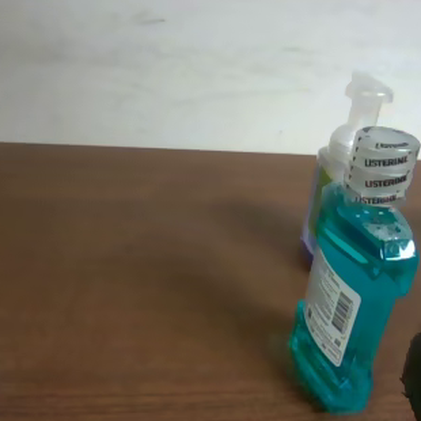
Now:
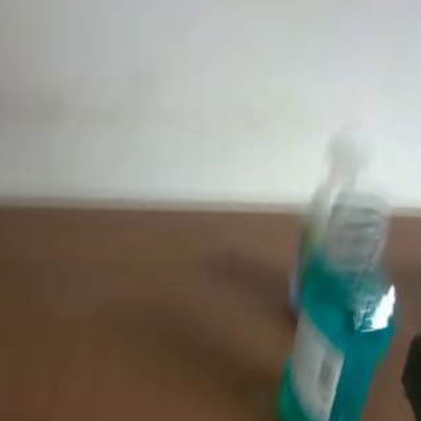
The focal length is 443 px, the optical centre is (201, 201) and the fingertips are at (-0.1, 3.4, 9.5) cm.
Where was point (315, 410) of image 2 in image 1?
[329, 350]
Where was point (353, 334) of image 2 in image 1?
[377, 268]
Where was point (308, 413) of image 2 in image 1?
[322, 353]
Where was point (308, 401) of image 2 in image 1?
[322, 341]
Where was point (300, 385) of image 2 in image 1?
[314, 325]
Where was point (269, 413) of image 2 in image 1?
[281, 355]
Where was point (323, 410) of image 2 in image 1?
[338, 350]
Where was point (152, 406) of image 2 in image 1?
[162, 348]
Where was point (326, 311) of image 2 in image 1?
[346, 249]
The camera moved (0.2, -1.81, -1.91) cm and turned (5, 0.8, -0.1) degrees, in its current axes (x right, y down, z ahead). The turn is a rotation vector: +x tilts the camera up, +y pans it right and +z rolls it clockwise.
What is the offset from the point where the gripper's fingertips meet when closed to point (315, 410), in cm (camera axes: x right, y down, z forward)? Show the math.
In image 1: (329, 350)
Lens distortion: small, but the point shifts too little to triangulate reliably
Depth ≈ 26.6 cm
Right of the camera ≈ 7.0 cm
Down from the camera ≈ 12.7 cm
Offset = (right, down, depth) − fingertips = (7.0, 12.7, 26.6) − (-0.1, 3.4, 9.5) = (7.1, 9.3, 17.1) cm
Between the fingers? no
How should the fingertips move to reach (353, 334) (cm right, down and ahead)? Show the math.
In image 1: (377, 268)
Lens distortion: small
Corrected for the turn = (377, 268) rotated by (-5, -0.8, 0.1) degrees = (373, 308)
Shift in y = 308 − 334 = -26 px
Pixels from centre = 308 − 201 = 107 px
Depth = (focal length × move down − pixels from centre × move ahead) ÷ shift = (443 × (-1.81) − 107 × (-1.91)) ÷ (-26) = (-801.83 − (-204.37)) ÷ (-26) = -597.46 ÷ (-26) = 23.0 cm
Right of the camera = (x − centre x) × depth ÷ focal length = (353 − 201) × 23.0 ÷ 443 = 7.9 cm
Down from the camera = (y − centre y) × depth ÷ focal length = (334 − 201) × 23.0 ÷ 443 = 6.9 cm
Offset = (right, down, depth) − fingertips = (7.9, 6.9, 23.0) − (-0.1, 3.4, 9.5) = (8.0, 3.5, 13.5) cm
Between the fingers? no
